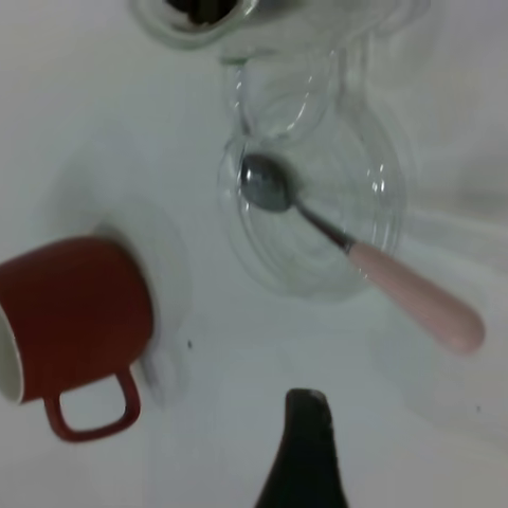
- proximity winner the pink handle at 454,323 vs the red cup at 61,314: The pink handle
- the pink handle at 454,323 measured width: 11 millimetres
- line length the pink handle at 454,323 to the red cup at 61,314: 237 millimetres
